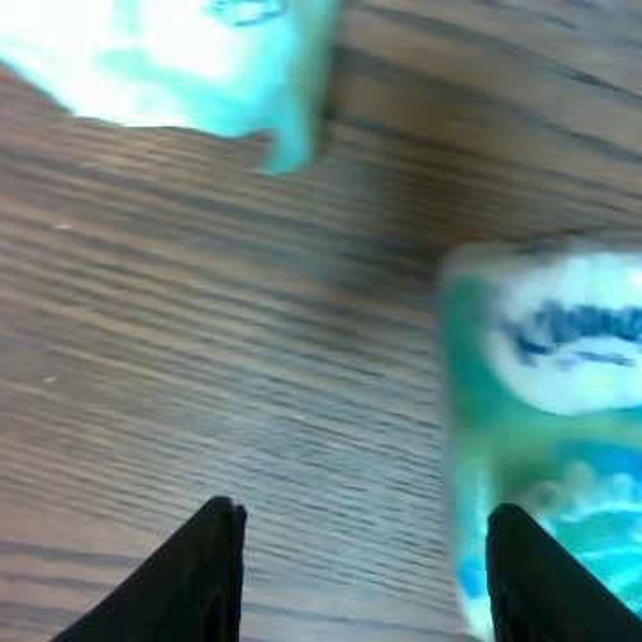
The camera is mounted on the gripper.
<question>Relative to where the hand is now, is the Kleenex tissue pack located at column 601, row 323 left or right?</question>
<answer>Right</answer>
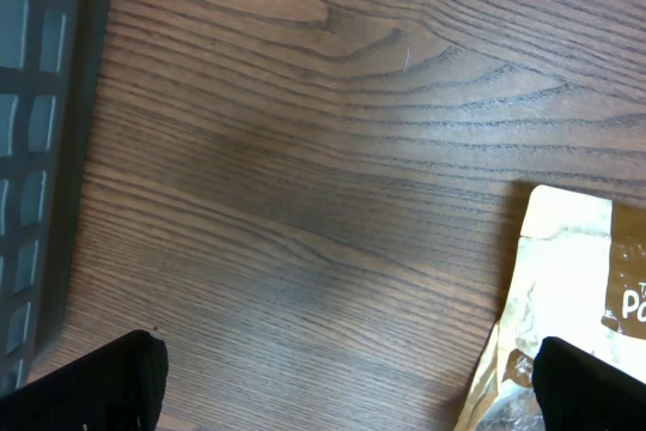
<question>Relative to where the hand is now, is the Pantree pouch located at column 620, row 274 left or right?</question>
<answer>Right</answer>
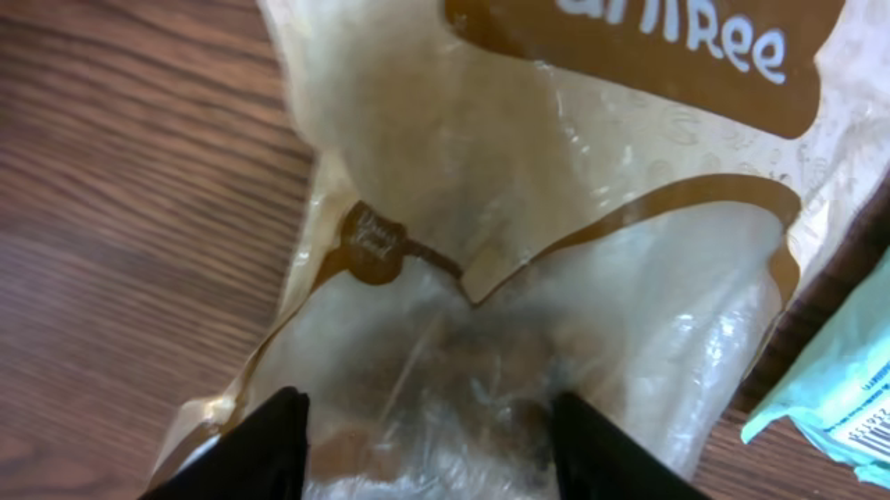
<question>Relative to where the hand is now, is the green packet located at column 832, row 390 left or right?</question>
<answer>Right</answer>
